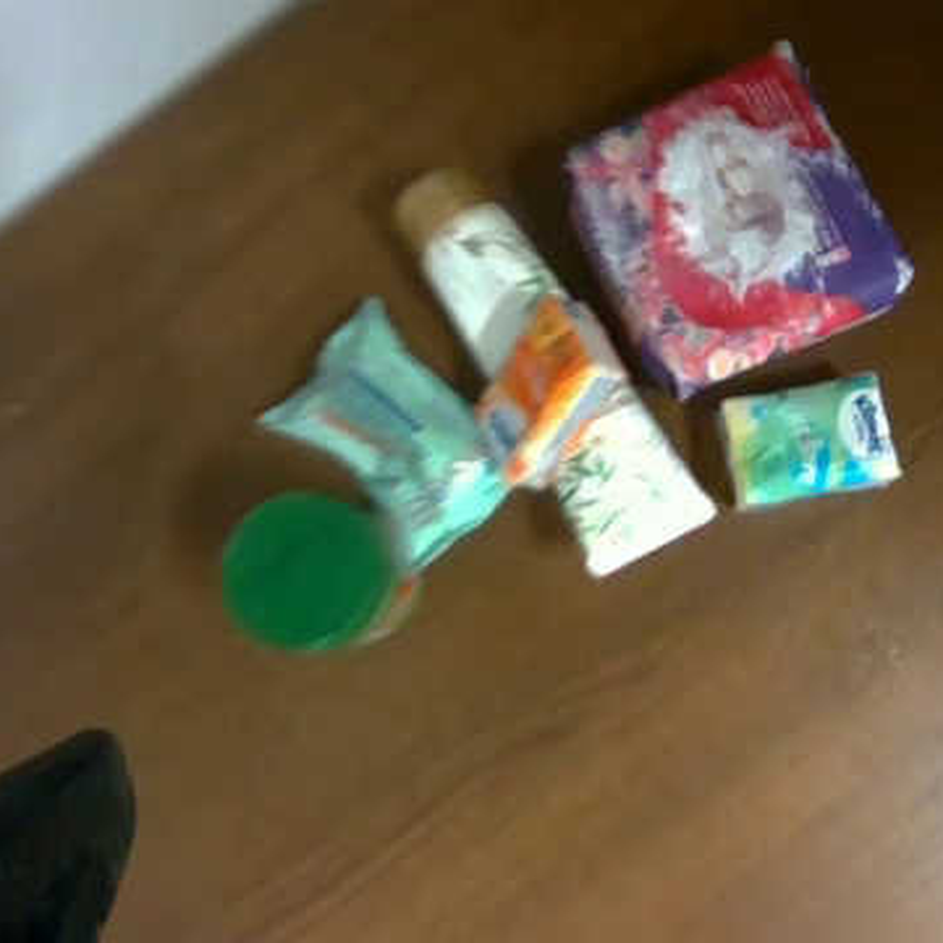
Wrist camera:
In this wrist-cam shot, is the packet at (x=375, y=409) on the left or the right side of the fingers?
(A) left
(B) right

A

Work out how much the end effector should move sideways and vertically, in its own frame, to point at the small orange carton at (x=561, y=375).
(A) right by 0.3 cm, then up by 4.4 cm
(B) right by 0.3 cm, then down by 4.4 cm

B

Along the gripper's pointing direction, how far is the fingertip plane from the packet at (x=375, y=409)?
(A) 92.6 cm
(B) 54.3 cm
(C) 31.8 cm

C

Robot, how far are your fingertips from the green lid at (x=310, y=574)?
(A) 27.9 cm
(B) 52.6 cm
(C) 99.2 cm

A

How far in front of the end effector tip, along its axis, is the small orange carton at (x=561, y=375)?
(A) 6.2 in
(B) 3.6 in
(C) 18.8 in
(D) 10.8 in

D

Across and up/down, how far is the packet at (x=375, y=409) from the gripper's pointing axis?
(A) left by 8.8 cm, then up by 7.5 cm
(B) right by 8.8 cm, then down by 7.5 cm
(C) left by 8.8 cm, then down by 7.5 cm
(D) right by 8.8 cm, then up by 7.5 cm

C

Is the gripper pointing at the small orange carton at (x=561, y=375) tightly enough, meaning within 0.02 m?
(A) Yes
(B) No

B

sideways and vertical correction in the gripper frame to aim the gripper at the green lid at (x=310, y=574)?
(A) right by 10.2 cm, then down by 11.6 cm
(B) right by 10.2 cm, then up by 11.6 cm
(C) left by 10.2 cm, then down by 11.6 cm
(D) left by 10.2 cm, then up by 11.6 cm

C

